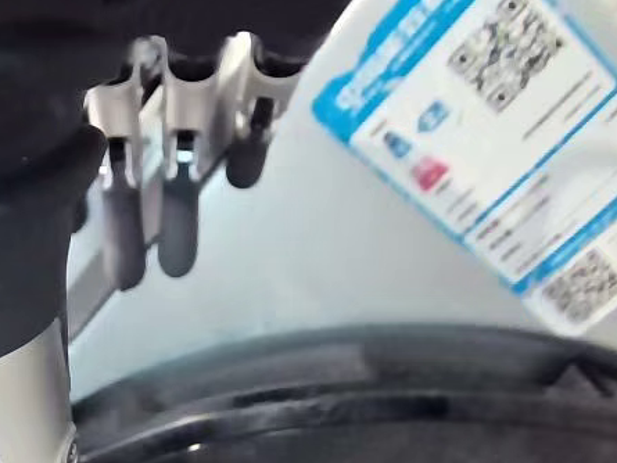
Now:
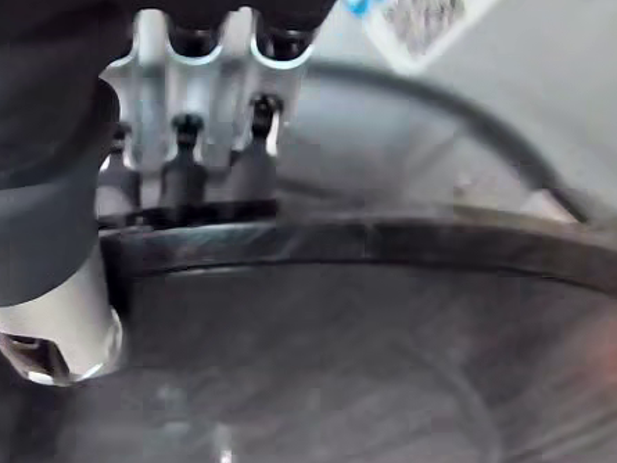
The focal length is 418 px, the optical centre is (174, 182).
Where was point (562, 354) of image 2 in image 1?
out of view
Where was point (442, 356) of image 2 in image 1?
out of view
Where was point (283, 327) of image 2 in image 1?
out of view
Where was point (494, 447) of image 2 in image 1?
out of view
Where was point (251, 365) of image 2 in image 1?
out of view
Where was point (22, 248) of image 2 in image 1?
on the gripper
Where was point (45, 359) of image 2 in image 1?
on the gripper
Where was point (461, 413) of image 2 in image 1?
out of view
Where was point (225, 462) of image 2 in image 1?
out of view
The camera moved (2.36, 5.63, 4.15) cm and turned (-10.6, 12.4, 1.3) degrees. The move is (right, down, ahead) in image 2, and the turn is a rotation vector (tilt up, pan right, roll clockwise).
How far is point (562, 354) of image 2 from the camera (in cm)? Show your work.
In image 1: out of view, so can't triangulate
Estimated depth ≈ 15.4 cm
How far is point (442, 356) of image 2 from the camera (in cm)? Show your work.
In image 1: out of view, so can't triangulate
Estimated depth ≈ 15.4 cm
